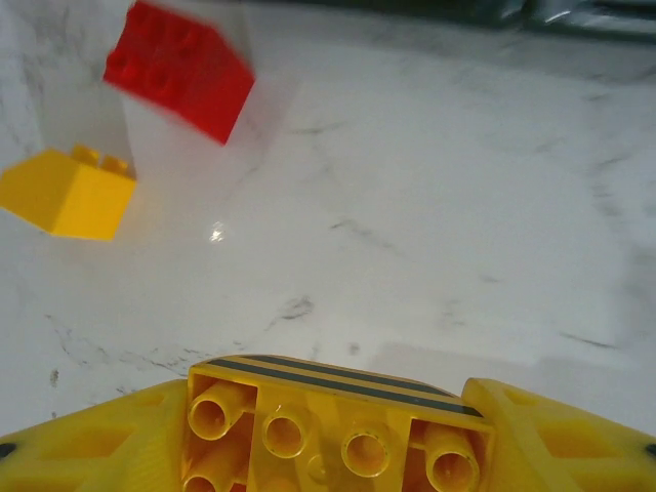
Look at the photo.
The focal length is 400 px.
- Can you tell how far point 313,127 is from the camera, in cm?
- 16.1 centimetres
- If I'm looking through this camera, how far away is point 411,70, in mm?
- 155 millimetres
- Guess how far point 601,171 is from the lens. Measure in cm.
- 14.1 centimetres
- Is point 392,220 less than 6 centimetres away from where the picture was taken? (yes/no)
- No
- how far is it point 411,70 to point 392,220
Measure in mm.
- 59 millimetres
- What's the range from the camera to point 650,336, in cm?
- 13.6 centimetres
